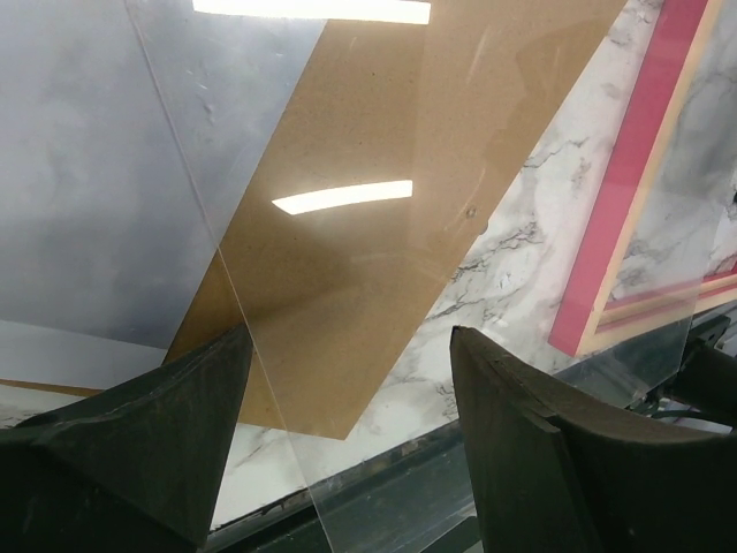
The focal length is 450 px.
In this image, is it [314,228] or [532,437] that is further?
[314,228]

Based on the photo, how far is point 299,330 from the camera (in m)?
0.168

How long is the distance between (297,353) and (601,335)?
20.9 centimetres

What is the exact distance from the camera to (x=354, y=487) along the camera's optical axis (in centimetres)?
23.6

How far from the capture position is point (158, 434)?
0.282ft

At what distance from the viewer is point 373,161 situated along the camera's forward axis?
0.156m

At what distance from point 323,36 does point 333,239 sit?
0.063 m

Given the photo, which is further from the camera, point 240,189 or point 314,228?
point 314,228

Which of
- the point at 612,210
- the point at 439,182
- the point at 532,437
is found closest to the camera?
the point at 532,437

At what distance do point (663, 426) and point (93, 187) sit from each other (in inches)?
5.20

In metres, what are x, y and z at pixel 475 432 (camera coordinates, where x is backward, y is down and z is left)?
(-0.122, 0.041, -0.028)

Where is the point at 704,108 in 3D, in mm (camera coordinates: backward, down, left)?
(-284, -110, -212)

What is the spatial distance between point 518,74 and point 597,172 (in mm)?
95

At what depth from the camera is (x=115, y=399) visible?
85 mm

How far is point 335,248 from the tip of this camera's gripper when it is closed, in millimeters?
34

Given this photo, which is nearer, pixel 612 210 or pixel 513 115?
pixel 513 115

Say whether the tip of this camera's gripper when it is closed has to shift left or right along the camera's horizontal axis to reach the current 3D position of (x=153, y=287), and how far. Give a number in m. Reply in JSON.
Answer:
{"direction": "left", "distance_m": 0.057}

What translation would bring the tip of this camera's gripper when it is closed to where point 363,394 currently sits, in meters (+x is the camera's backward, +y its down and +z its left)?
(-0.056, 0.032, -0.003)

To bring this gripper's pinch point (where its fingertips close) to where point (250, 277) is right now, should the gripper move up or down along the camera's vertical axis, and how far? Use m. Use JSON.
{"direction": "up", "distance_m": 0.020}

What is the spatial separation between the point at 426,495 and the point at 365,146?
227 mm

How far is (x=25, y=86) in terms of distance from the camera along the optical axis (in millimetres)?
99

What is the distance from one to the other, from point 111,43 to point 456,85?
109mm

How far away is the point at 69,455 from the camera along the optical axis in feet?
0.198

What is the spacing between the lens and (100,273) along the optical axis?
0.122 meters

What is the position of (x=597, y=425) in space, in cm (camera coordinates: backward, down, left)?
(-6.9, 2.2, -3.5)

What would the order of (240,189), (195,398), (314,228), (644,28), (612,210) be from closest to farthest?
(195,398) < (240,189) < (314,228) < (644,28) < (612,210)

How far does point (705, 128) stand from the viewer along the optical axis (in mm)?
295
